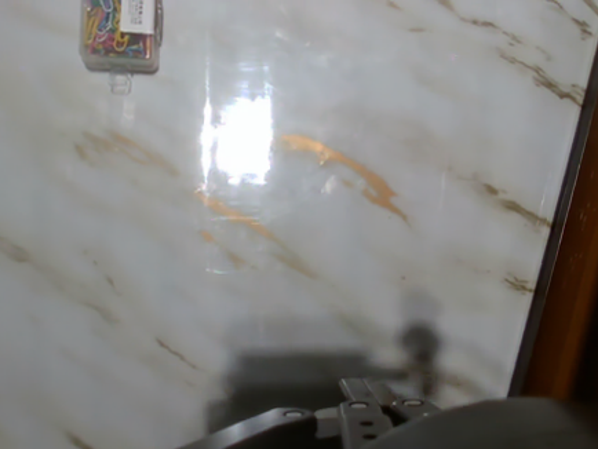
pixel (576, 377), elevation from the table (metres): 0.017
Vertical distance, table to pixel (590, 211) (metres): 0.018
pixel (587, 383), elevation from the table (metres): 0.018
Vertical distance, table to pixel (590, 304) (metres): 0.017
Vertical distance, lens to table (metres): 0.450
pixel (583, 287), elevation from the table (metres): 0.018
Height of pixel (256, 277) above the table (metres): 0.000
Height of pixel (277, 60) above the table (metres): 0.000
